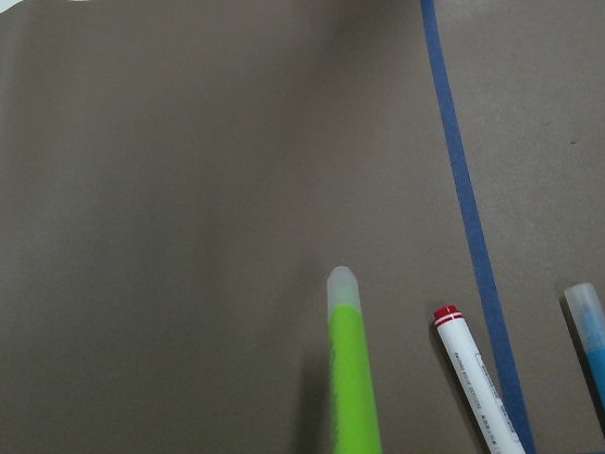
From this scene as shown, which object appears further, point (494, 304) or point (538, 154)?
point (538, 154)

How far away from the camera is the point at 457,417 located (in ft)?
0.865

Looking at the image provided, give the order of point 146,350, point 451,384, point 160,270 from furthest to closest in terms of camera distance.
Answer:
point 160,270 → point 146,350 → point 451,384

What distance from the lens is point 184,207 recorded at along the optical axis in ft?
1.143

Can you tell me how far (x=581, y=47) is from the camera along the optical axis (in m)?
0.354

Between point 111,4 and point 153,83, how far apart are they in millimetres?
115

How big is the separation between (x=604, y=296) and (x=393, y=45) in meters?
0.230

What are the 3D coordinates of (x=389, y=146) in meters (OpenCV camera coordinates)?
(0.060, -0.056, 0.344)

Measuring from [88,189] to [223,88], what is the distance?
0.413 ft

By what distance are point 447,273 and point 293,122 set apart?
15.6cm

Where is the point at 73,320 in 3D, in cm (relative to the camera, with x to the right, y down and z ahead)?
(-14.6, 5.9, 32.4)

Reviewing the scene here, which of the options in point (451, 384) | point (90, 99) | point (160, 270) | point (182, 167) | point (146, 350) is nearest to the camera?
point (451, 384)

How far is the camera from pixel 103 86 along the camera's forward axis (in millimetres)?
413

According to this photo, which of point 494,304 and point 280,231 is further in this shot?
point 280,231

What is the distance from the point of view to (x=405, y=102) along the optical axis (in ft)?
1.173

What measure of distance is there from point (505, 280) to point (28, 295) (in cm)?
30.3

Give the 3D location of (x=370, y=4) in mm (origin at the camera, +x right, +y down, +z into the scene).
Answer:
(56, -182, 406)

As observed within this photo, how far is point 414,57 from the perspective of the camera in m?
0.375

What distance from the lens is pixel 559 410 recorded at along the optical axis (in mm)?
257

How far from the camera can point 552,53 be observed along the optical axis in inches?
14.02

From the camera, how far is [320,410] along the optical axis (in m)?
0.276

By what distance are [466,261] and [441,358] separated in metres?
0.060

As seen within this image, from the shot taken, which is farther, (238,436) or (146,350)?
(146,350)
